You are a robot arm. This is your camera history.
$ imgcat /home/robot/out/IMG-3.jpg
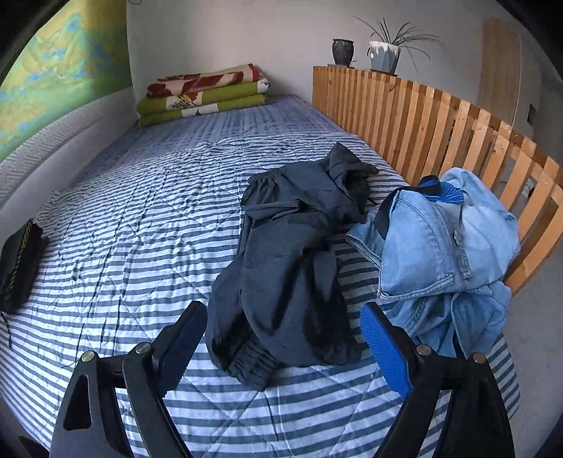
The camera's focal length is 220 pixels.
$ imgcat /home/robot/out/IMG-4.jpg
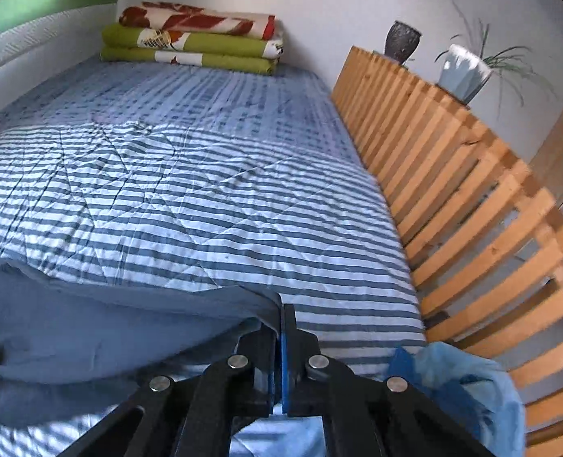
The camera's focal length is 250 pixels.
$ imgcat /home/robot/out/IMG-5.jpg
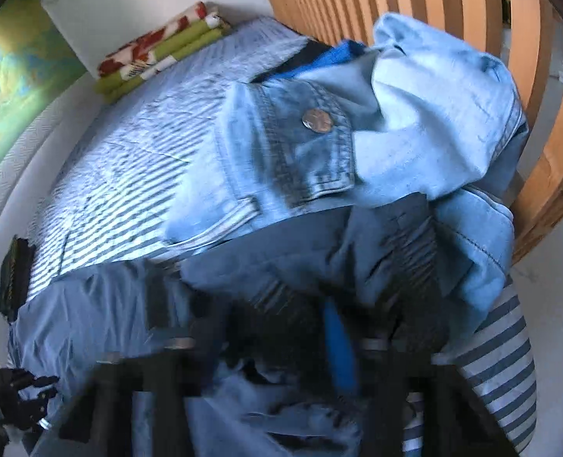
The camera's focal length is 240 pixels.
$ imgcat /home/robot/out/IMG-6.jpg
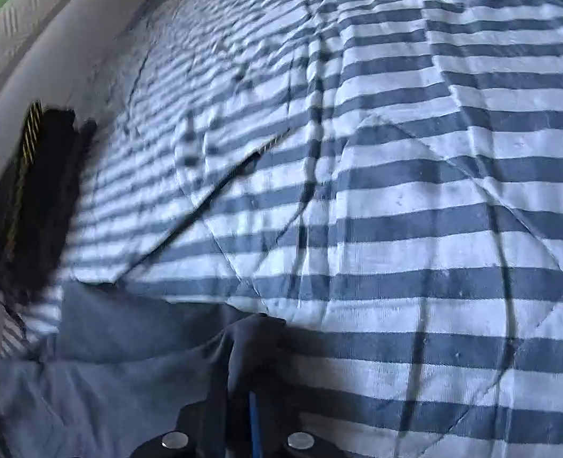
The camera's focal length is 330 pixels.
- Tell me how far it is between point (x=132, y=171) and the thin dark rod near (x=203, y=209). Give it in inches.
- 5.2 inches
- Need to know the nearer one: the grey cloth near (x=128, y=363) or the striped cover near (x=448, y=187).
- the striped cover
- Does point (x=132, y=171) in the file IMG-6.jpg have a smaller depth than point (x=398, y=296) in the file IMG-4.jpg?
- yes
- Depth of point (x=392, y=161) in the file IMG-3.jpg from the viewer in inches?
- 22.1 inches
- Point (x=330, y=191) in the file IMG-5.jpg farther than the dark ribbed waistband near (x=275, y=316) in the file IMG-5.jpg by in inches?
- 1.3 inches
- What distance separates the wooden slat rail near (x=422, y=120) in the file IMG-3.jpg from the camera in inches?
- 15.5 inches
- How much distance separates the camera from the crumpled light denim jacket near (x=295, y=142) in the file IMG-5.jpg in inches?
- 5.5 inches
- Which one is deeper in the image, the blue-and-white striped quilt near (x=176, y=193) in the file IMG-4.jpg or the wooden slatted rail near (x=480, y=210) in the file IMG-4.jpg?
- the blue-and-white striped quilt
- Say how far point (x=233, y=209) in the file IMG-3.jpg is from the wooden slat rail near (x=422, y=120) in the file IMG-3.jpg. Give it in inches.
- 19.6 inches
